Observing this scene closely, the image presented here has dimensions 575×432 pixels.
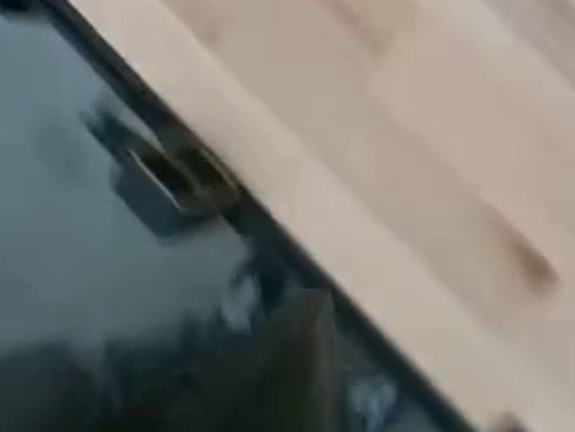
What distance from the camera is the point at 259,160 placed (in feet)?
1.221

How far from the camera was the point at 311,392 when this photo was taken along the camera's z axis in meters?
0.092

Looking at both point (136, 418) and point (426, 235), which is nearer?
point (136, 418)

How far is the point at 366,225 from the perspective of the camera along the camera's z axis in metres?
0.343

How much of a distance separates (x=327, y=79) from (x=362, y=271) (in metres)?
0.103

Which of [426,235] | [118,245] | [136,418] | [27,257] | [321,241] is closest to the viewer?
[136,418]

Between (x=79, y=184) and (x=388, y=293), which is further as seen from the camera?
(x=79, y=184)

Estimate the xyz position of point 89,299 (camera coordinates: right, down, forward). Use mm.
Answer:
(-509, 221, 1862)

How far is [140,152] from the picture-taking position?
0.355m

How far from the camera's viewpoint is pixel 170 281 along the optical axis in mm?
1686

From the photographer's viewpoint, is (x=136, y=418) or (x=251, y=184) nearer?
(x=136, y=418)

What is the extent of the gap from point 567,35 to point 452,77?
57mm

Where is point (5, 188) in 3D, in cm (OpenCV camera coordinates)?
(-75.3, -7.6, 195.3)

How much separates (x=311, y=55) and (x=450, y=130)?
8.5 cm

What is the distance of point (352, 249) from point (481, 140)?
0.094m

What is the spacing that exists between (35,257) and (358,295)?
1742mm

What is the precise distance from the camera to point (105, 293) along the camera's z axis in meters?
1.822

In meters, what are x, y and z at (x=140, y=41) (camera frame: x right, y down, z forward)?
(-0.083, -0.102, 0.401)

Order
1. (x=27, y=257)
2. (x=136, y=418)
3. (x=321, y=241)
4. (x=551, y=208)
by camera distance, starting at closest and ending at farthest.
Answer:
1. (x=136, y=418)
2. (x=551, y=208)
3. (x=321, y=241)
4. (x=27, y=257)

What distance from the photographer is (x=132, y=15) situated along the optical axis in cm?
40.0

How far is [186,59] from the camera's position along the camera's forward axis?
38.5 centimetres

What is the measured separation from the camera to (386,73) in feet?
1.045

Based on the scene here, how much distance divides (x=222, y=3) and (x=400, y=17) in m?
0.105
